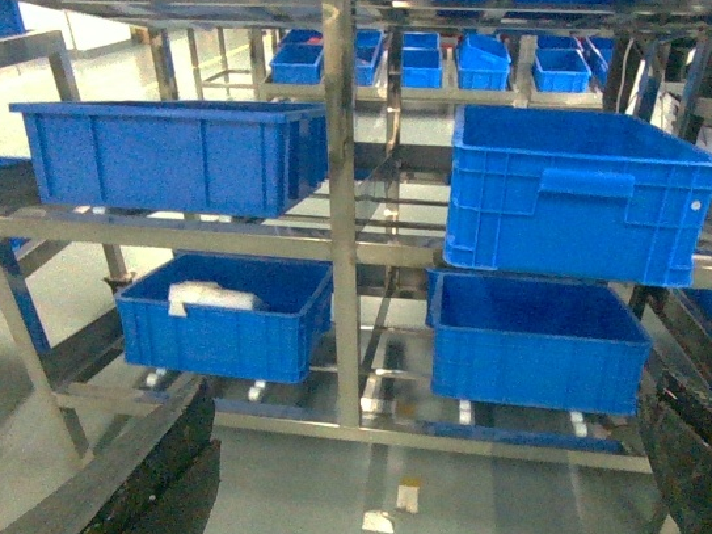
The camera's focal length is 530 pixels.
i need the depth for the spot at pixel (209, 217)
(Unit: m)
0.910 meters
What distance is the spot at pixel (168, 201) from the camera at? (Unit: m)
0.910 meters
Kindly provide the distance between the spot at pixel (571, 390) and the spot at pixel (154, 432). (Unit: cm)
108.0 centimeters
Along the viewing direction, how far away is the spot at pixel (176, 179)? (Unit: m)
0.893 meters
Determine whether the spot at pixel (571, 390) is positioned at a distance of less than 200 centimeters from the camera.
yes
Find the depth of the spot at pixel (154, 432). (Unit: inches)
3.2 inches
